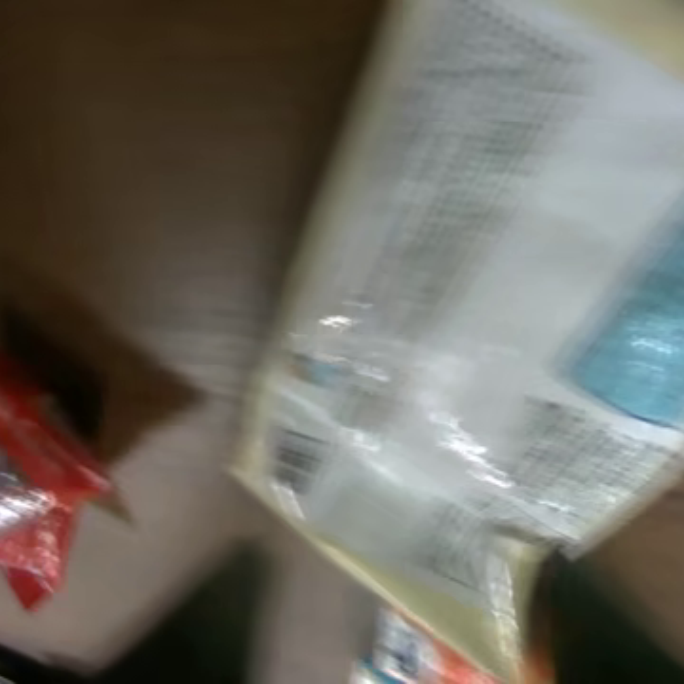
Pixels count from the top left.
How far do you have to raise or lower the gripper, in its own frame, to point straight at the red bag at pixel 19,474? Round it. Go 9 cm down.
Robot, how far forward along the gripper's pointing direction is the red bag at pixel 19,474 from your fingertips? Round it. Something like 15 cm.
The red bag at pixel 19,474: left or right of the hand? My answer: left.
